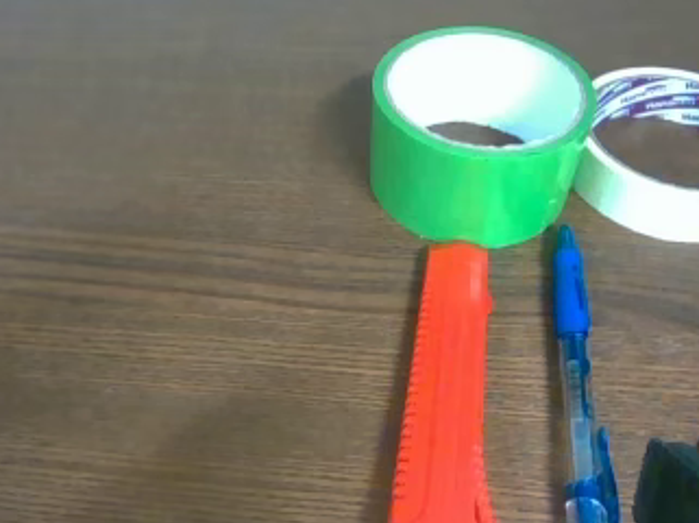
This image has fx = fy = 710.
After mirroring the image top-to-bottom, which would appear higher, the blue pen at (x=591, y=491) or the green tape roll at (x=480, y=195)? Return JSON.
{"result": "the blue pen"}
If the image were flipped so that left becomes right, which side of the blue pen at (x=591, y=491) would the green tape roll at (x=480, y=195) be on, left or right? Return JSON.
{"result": "right"}
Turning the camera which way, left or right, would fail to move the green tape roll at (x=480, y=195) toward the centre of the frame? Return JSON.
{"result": "left"}
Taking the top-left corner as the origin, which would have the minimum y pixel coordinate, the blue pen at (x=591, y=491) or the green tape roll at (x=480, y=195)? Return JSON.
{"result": "the green tape roll"}
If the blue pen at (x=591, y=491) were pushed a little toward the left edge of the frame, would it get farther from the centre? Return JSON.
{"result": "no"}
